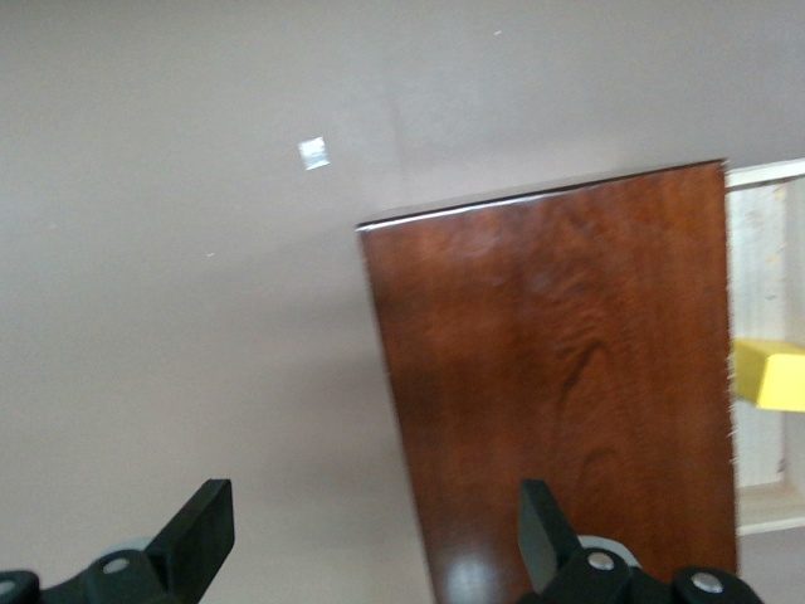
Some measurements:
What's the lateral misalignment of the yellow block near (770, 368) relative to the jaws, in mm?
312mm right
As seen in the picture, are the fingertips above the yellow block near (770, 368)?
no
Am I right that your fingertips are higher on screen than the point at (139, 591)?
yes
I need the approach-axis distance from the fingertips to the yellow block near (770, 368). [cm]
around 23.7cm
